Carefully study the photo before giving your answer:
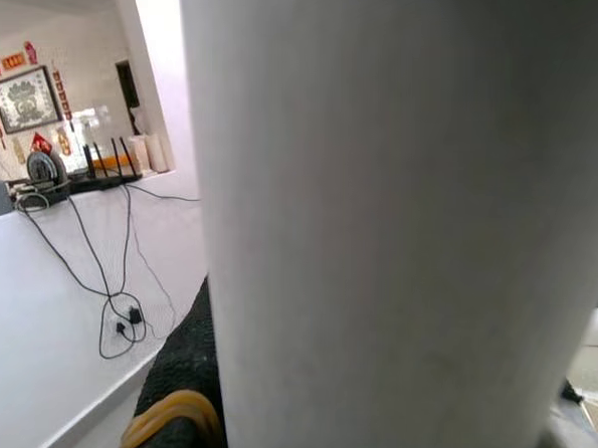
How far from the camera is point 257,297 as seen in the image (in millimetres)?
61

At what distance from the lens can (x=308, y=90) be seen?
5.2 cm

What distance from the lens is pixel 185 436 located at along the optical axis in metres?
0.060

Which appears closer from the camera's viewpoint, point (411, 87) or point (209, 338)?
point (411, 87)

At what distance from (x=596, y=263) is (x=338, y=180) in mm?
38

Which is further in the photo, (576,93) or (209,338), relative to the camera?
(209,338)

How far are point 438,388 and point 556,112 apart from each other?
41 mm

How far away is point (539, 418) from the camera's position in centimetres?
6.3

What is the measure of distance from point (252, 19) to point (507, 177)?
3.8 cm

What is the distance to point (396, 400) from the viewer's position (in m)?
0.062

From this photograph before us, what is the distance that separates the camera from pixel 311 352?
0.200 feet

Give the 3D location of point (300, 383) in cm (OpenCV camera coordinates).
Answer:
(0.0, 2.5, 6.3)

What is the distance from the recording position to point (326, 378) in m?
0.062

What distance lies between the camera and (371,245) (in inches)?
2.18

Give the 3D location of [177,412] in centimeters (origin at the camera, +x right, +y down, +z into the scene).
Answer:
(-1.9, 2.9, 6.3)

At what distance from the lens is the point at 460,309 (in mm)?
56

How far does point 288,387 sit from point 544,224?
0.043 meters

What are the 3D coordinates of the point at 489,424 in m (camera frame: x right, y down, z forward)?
(0.029, 0.031, 0.063)

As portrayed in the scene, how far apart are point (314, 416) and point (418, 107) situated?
0.049 metres
